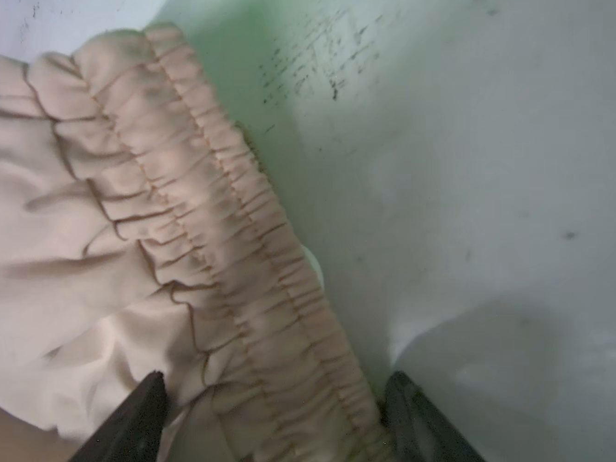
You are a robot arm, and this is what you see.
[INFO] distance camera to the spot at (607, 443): 3.3 inches.
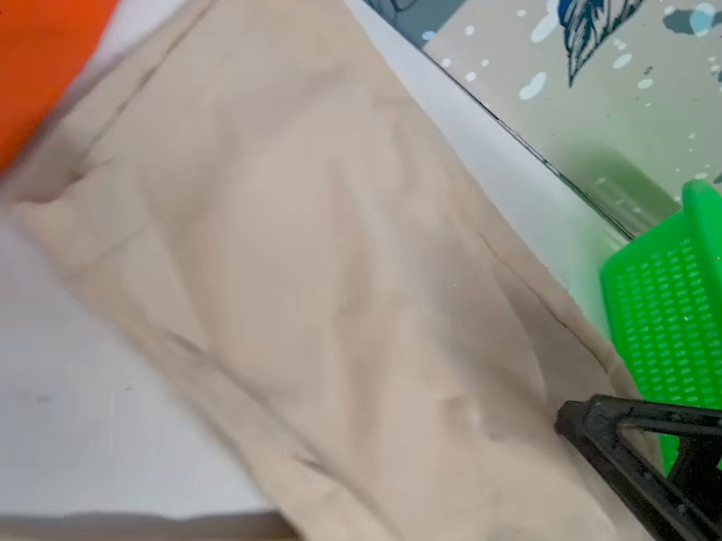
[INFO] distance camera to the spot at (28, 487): 6.4 inches.
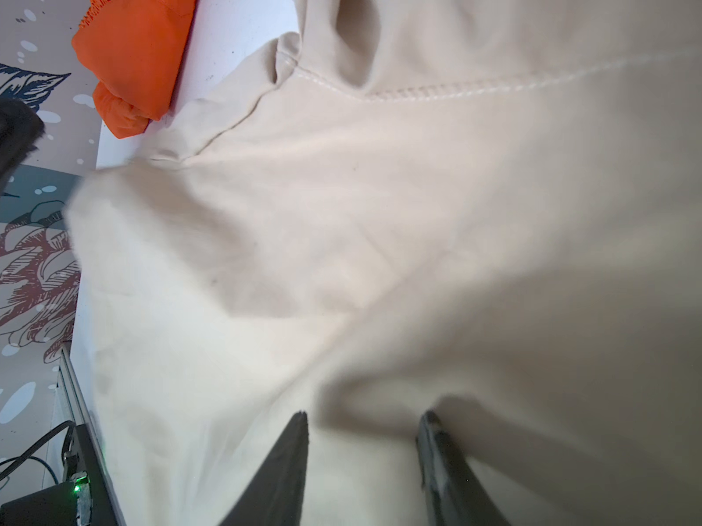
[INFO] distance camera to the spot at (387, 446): 3.8 inches.
